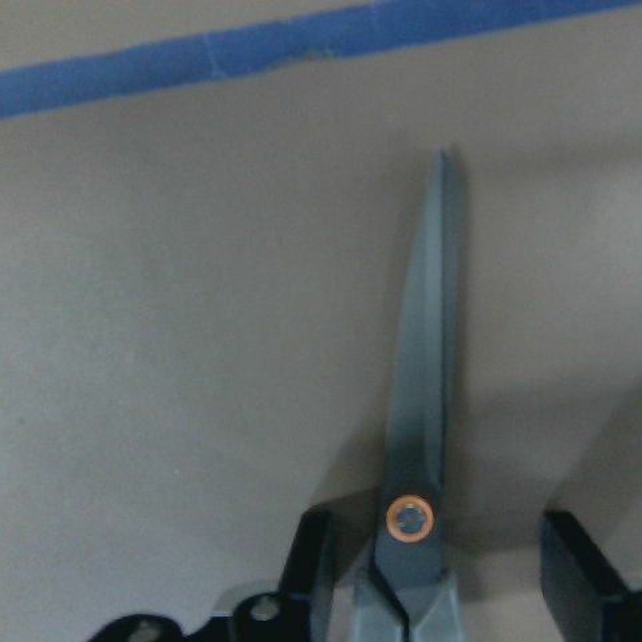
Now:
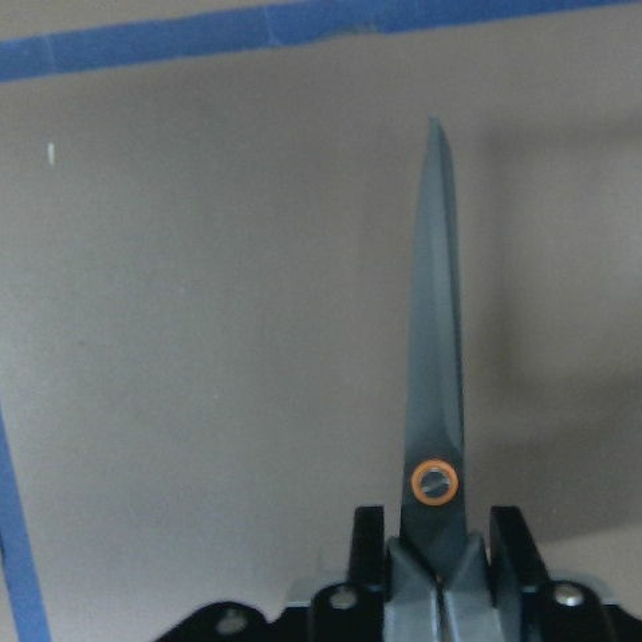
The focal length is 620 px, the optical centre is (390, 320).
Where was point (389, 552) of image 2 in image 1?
moved
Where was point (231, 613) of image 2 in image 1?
on the gripper
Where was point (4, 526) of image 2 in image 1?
out of view
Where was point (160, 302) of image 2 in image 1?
[107, 370]
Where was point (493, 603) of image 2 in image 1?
moved
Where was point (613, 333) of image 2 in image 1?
[616, 374]
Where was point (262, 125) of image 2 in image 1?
[210, 167]
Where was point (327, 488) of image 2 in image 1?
hidden
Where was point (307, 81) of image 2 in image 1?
[258, 115]
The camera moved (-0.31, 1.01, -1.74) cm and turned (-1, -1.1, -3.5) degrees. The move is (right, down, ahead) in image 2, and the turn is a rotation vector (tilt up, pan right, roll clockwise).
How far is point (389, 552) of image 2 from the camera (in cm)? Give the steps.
Same point in image 1: it moved, so can't triangulate
Depth by eye ≈ 14.3 cm
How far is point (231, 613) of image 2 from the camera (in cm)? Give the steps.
Same point in image 1: it moves with the camera, so can't triangulate
Depth by eye ≈ 10.5 cm
